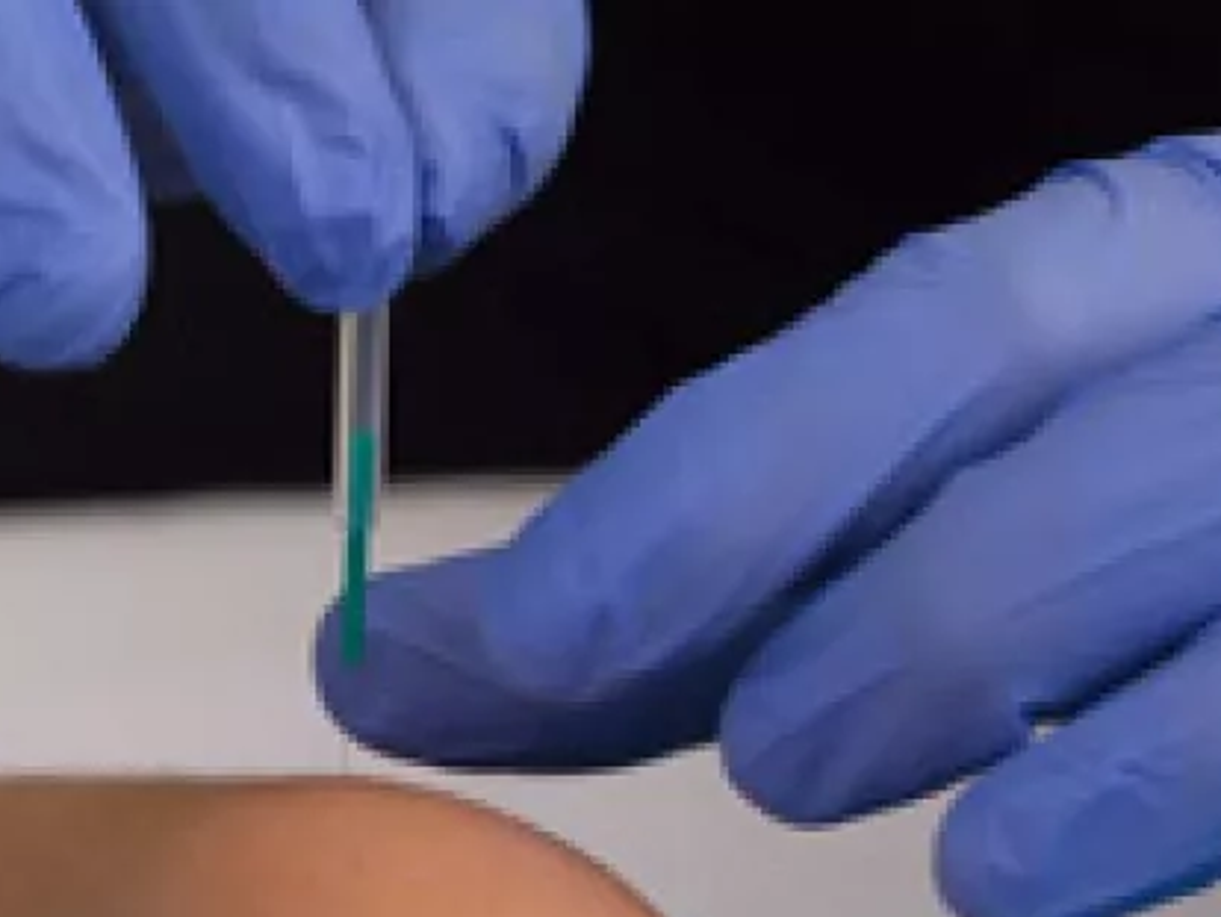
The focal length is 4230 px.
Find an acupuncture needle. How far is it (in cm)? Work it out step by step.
Position in the image: (358, 455)
Edges: (352, 661), (364, 311)
Apparent span = sqrt((364 - 352)**2 + (661 - 311)**2) = 350 px
Real span ~ 3.4 cm
Depth = focal length * real span / apparent span = 4230 * 3.4 / 350 = 41.1 cm
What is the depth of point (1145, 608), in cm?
40.3
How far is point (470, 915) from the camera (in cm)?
37.9
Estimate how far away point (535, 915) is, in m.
0.381
